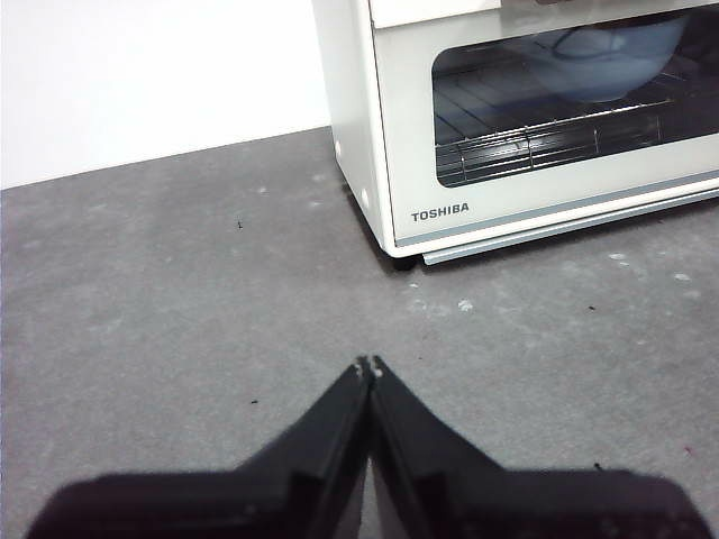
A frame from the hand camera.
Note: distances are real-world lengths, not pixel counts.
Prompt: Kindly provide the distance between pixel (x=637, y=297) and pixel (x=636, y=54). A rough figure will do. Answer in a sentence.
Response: The real-world distance between pixel (x=637, y=297) and pixel (x=636, y=54) is approximately 156 mm.

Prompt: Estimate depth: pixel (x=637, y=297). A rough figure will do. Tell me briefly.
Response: Pixel (x=637, y=297) sits 334 mm from the camera.

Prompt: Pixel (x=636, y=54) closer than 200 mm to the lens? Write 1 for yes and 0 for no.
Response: 0

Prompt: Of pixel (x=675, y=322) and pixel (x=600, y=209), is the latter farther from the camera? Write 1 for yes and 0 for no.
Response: 1

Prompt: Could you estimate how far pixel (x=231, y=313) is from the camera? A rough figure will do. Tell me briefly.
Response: In camera coordinates, pixel (x=231, y=313) has a depth of 373 mm.

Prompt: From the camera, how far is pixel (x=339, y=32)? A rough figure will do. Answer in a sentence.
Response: The estimated depth of pixel (x=339, y=32) from the camera is 337 mm.

